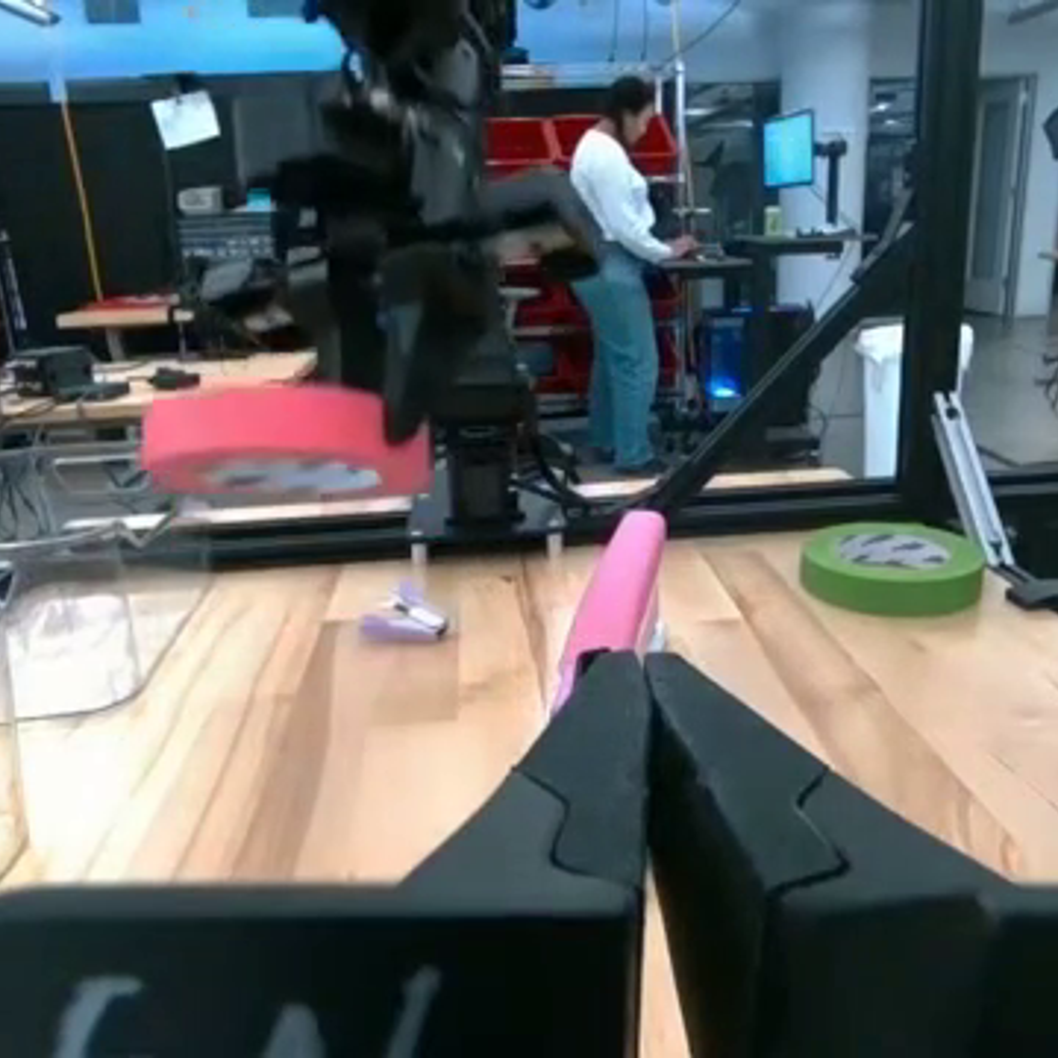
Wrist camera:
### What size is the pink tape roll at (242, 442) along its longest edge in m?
Best guess, 0.110 metres.

